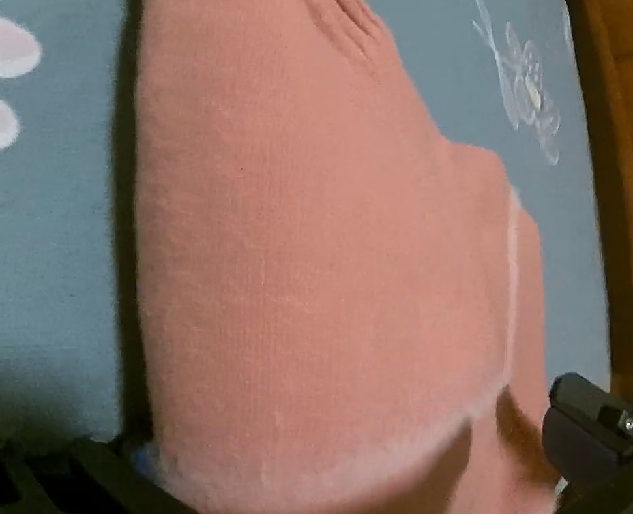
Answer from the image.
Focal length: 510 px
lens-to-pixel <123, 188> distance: 5 in.
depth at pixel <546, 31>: 23 in.
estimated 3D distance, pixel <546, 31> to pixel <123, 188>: 25 in.
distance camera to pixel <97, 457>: 3 in.
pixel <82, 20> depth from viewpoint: 5 in.
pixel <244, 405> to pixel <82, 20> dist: 4 in.
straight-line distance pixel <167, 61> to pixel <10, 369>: 3 in.
